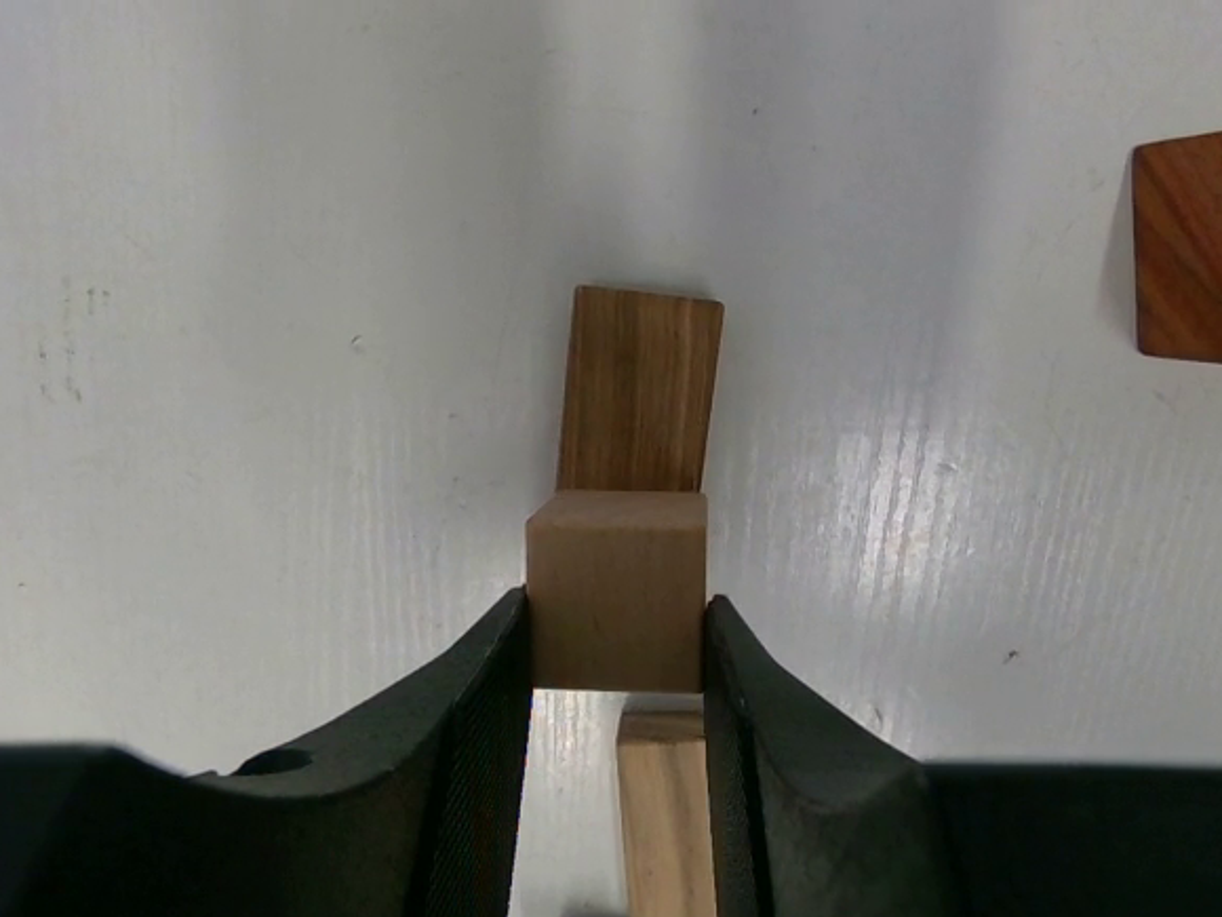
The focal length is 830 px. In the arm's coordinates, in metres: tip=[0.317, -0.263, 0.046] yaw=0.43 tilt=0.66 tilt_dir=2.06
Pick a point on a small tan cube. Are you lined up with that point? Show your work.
Small tan cube: pixel (616, 557)
Going straight down, the gripper lands at: (619, 609)
Error right in the picture ≈ 0.000 m
Error up in the picture ≈ 0.012 m
Picture right, in the arm's axes = (cos(yaw), sin(yaw)) = (cos(0.43), sin(0.43)) = (0.909, 0.417)
Picture up, in the arm's axes = (-sin(yaw), cos(yaw)) = (-0.417, 0.909)
Move = error right × picture right + error up × picture up = 0.000 × (0.909, 0.417) + 0.012 × (-0.417, 0.909) = (-0.005, 0.011) m
Goal = tip + move = (0.317, -0.263) + (-0.005, 0.011) = (0.312, -0.252) m
Length of the move = √((-0.005)² + 0.011²) = 0.012 m
Lined up (within 0.02 m)? 0.012 < 0.02, so yes
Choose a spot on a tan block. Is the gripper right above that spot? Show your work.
Tan block: pixel (662, 747)
Going straight down, the gripper lands at: (619, 609)
Error right in the picture ≈ 0.006 m
Error up in the picture ≈ -0.041 m
Picture right, in the arm's axes = (cos(yaw), sin(yaw)) = (cos(0.43), sin(0.43)) = (0.909, 0.417)
Picture up, in the arm's axes = (-sin(yaw), cos(yaw)) = (-0.417, 0.909)
Move = error right × picture right + error up × picture up = 0.006 × (0.909, 0.417) + (-0.041) × (-0.417, 0.909) = (0.023, -0.035) m
Goal = tip + move = (0.317, -0.263) + (0.023, -0.035) = (0.340, -0.298) m
Length of the move = √(0.023² + (-0.035)²) = 0.042 m
Lined up (within 0.02 m)? 0.042 ≥ 0.02, so no
